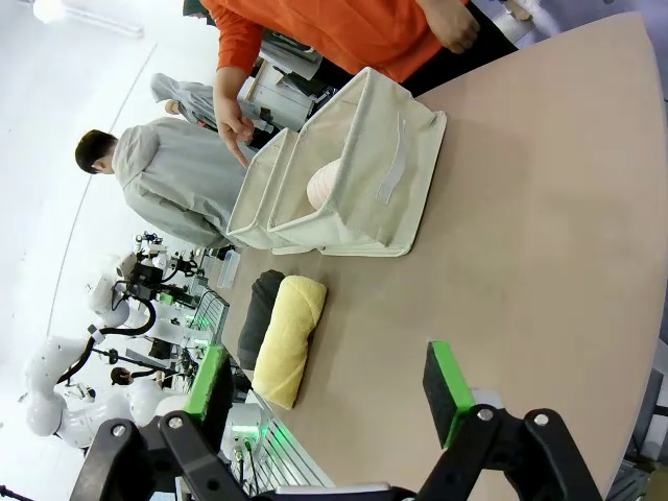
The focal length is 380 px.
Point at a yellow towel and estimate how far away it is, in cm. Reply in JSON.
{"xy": [300, 300], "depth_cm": 60.7}
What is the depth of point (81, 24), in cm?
380.1
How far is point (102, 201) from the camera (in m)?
4.301
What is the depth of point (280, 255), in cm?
93.4
